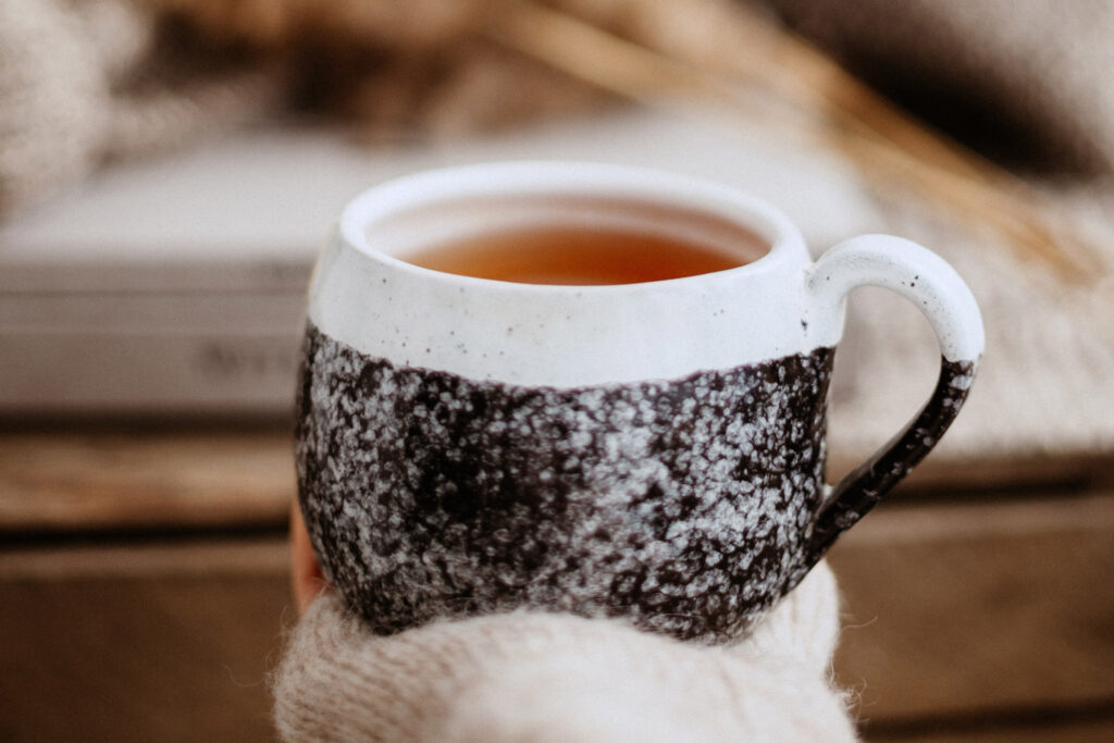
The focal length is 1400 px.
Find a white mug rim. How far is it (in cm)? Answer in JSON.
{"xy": [571, 187], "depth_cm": 28.7}
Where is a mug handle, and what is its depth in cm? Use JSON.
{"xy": [952, 382], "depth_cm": 24.6}
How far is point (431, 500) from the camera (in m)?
0.237
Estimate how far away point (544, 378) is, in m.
0.230
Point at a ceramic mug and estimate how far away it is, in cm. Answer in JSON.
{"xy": [592, 408], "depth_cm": 23.1}
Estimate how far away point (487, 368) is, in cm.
23.1
